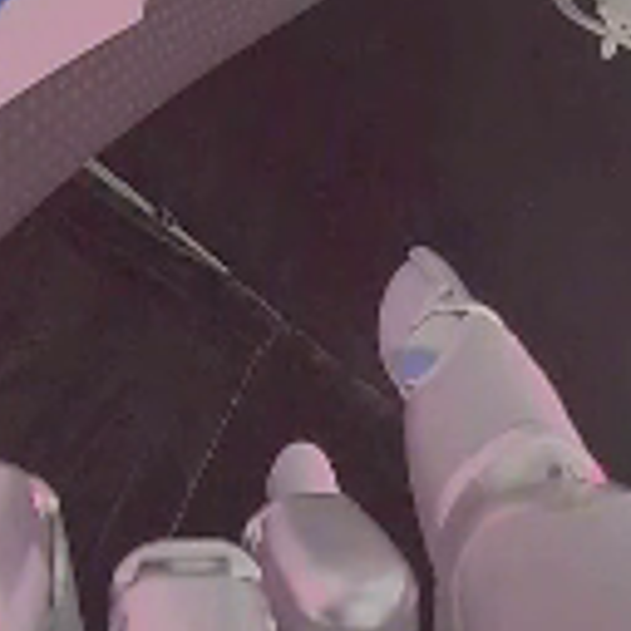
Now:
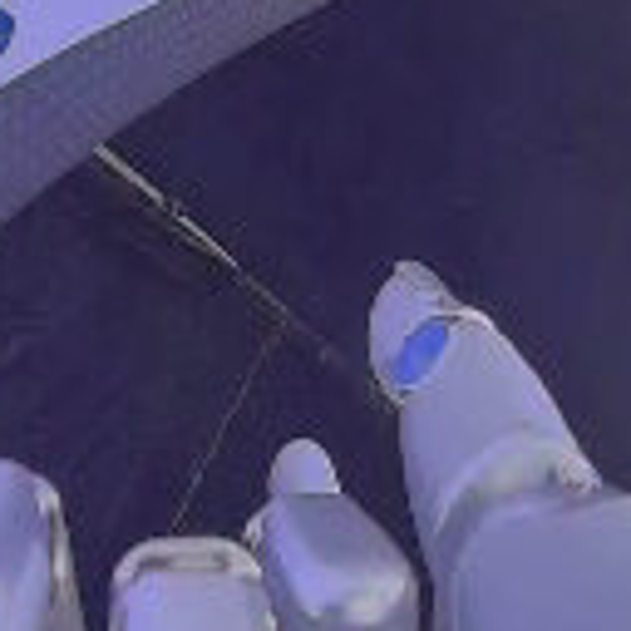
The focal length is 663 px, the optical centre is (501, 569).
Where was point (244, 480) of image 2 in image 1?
[243, 481]
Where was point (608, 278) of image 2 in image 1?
[599, 269]
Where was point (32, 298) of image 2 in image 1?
[25, 314]
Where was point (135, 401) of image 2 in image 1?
[130, 412]
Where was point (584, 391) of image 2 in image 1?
[577, 383]
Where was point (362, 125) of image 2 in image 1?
[349, 127]
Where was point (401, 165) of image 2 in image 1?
[389, 165]
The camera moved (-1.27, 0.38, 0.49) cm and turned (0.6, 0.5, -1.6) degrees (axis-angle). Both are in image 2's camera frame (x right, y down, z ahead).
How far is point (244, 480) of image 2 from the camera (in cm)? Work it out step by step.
Match in image 1: (243, 481)
Lens distortion: too large to triangulate
Estimated depth ~ 83.1 cm
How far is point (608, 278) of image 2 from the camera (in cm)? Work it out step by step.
Match in image 1: (599, 269)
Lens distortion: too large to triangulate
Estimated depth ~ 100.8 cm
